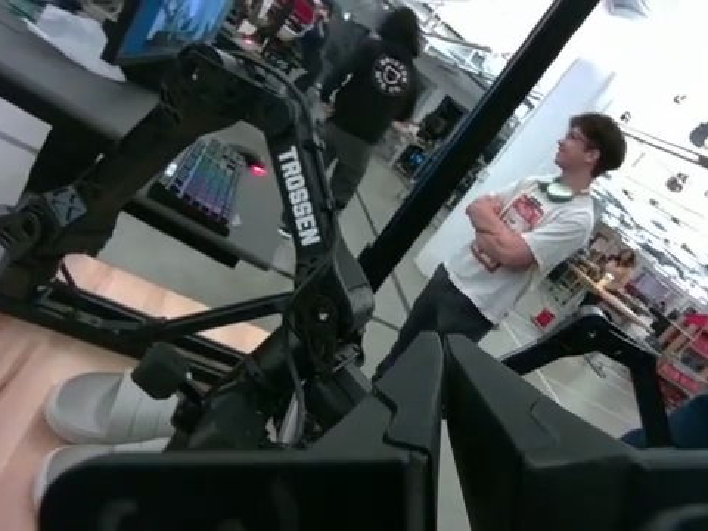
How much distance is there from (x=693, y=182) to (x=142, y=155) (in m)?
4.506

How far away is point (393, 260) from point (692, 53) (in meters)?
4.170

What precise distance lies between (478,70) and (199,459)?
4950 millimetres

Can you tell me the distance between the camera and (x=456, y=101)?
4.596 meters

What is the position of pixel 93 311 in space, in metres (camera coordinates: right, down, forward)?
(-0.348, 0.063, 0.674)

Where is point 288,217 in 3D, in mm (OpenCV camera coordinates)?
(-60, -44, 452)

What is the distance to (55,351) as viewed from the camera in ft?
1.969

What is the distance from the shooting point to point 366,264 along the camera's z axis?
2.144 feet

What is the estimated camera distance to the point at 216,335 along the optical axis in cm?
78.5

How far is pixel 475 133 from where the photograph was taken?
591 millimetres

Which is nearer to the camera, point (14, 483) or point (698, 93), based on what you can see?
point (14, 483)

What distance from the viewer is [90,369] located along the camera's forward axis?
0.608m

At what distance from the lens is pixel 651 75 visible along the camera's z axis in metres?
3.641

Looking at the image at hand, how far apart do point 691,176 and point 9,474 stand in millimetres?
4657

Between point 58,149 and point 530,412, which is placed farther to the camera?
point 58,149

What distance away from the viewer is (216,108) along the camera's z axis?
1.513ft

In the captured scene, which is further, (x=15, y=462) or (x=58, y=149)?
(x=58, y=149)

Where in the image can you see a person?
[528,235]
